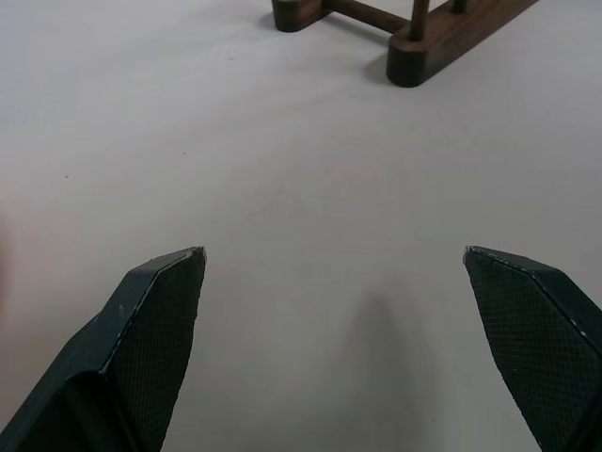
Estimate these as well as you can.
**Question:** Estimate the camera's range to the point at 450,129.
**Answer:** 18.5 centimeters

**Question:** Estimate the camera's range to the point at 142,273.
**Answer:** 7.5 centimeters

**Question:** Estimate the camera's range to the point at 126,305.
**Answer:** 6.6 centimeters

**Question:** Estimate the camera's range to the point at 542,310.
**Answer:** 7.0 centimeters

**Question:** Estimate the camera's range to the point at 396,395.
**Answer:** 11.2 centimeters

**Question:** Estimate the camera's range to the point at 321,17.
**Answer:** 25.8 centimeters

